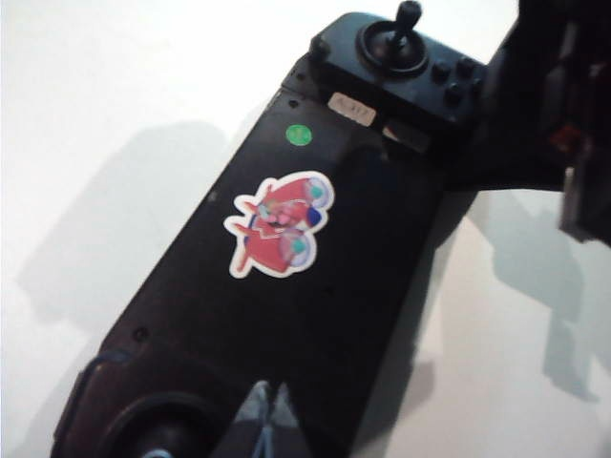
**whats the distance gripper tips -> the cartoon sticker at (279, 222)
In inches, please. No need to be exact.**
3 inches

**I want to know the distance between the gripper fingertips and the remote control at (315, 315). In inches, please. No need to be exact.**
2 inches

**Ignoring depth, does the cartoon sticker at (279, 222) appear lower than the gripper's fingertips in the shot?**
no

